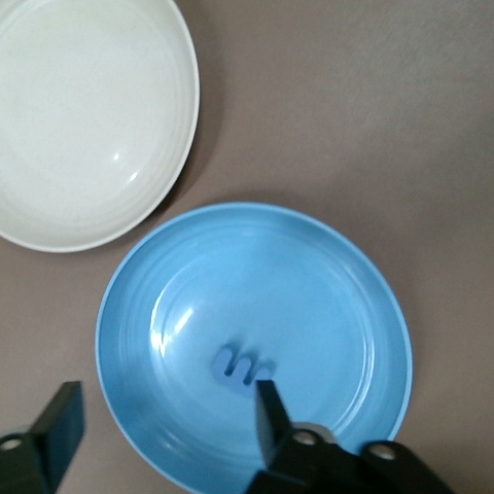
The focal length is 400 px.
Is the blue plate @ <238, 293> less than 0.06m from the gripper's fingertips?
No
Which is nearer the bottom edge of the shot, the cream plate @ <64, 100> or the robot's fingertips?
The robot's fingertips
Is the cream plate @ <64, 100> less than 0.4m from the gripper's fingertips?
Yes
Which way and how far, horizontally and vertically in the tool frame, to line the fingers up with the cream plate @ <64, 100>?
0.084m left and 0.152m up
